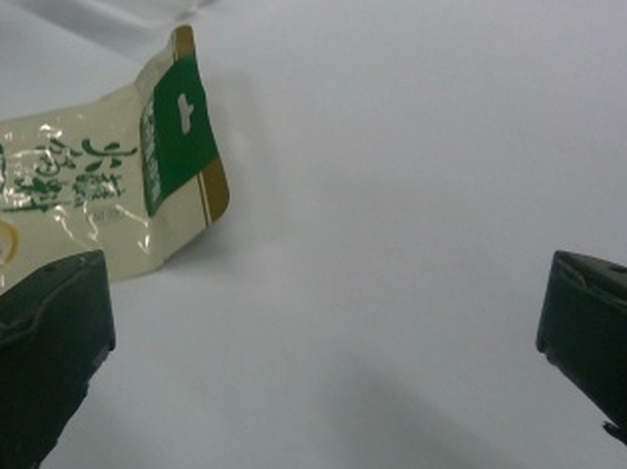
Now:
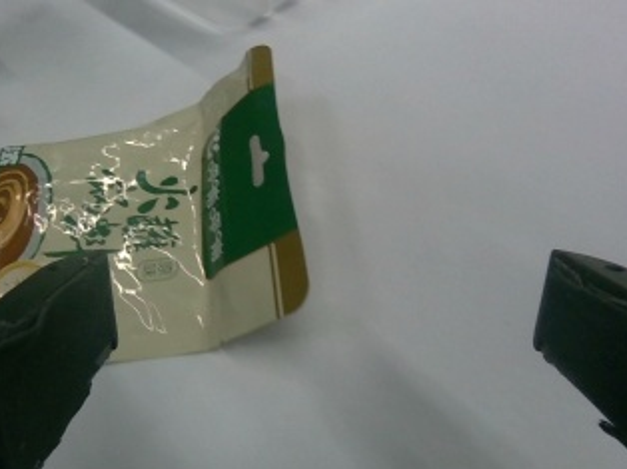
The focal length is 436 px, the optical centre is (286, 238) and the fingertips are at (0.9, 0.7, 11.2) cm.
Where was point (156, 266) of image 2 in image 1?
[104, 212]
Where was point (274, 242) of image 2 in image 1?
[201, 171]
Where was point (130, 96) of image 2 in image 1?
[71, 83]
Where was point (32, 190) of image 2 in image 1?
out of view
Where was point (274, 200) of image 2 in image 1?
[200, 140]
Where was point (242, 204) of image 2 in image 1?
[174, 149]
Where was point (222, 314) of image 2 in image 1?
[163, 238]
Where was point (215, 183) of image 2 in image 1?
[151, 139]
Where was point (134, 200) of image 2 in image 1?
[81, 163]
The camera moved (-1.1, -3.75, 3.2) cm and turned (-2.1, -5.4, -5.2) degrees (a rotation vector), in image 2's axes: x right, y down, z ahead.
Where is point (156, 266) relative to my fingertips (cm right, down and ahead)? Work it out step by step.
Match in image 1: (104, 212)
Lens distortion: small
Corrected for the turn = (104, 212) rotated by (2.1, 5.4, 5.2) degrees = (154, 183)
Disparity in y = 183 - 266 = -83 px
Pixels from centre = 183 - 238 = -55 px
Depth = (focal length * move down - pixels from centre * move ahead) / disparity = (436 * (-3.75) - (-55) * 3.2) / (-83) = (-1635 - (-176)) / (-83) = -1459 / (-83) = 17.6 cm
Right of the camera = (x - centre x) * depth / focal length = (156 - 286) * 17.6 / 436 = -5.2 cm
Down from the camera = (y - centre y) * depth / focal length = (266 - 238) * 17.6 / 436 = 1.1 cm
From the fingertips = (right, down, depth) - fingertips = (-5.2, 1.1, 17.6) - (0.9, 0.7, 11.2) = (-6.1, 0.4, 6.4) cm
Would closing now pinch that exact spot? no
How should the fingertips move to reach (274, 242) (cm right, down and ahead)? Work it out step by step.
Match in image 1: (201, 171)
Lens distortion: small
Corrected for the turn = (201, 171) rotated by (2.1, 5.4, 5.2) degrees = (250, 150)
Disparity in y = 150 - 242 = -92 px
Pixels from centre = 150 - 238 = -88 px
Depth = (focal length * move down - pixels from centre * move ahead) / disparity = (436 * (-3.75) - (-88) * 3.2) / (-92) = (-1635 - (-281.6)) / (-92) = -1353.4 / (-92) = 14.7 cm
Right of the camera = (x - centre x) * depth / focal length = (274 - 286) * 14.7 / 436 = -0.4 cm
Down from the camera = (y - centre y) * depth / focal length = (242 - 238) * 14.7 / 436 = 0.1 cm
From the fingertips = (right, down, depth) - fingertips = (-0.4, 0.1, 14.7) - (0.9, 0.7, 11.2) = (-1.3, -0.6, 3.5) cm
Would closing now pinch that exact spot? no
